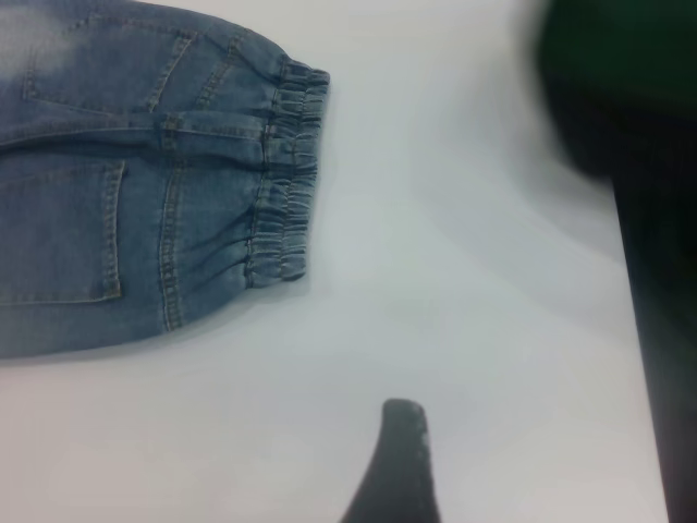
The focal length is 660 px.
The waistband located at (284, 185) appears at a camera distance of 20.2 inches.
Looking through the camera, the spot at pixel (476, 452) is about 16.4 inches away.
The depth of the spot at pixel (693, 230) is 20.4 inches.
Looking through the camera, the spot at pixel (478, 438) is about 16.6 inches away.
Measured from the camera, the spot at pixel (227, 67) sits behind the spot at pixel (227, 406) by 5.4 inches.
